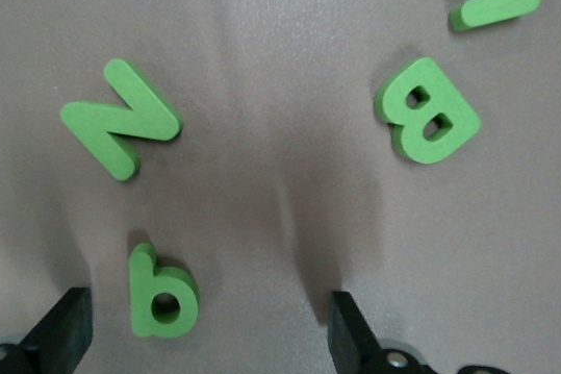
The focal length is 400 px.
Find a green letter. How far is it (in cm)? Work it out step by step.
Pixel: (442, 105)
Endpoints: (392, 76), (453, 151)
Size in pixels = √((453 - 392)² + (151 - 76)²) = 97 px
Real size ≈ 3.2 cm
Distance from the camera = focal length × real size / size in pixels = 400 × 3.2 / 97 = 13.2 cm
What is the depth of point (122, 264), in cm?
14.9
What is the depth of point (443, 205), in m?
0.143
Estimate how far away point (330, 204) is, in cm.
14.3
